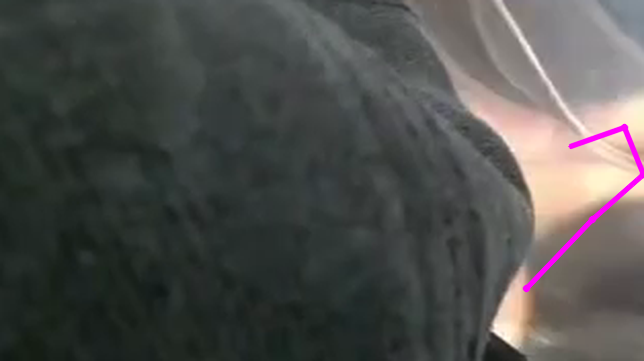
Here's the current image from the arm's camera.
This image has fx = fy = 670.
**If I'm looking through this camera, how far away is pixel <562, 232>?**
It's roughly 29.5 cm from the lens.

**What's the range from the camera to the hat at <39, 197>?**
4.9 cm, roughly.

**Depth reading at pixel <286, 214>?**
5.7 cm.

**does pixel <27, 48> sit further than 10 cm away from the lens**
Nope.

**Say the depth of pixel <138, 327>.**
That's 4.9 cm.

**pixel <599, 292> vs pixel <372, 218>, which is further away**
That's pixel <599, 292>.

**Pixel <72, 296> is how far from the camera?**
Looks like 4.8 cm.

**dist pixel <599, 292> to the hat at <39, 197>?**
27.2 cm or so.

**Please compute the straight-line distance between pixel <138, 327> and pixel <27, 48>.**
It comes to 2.4 cm.

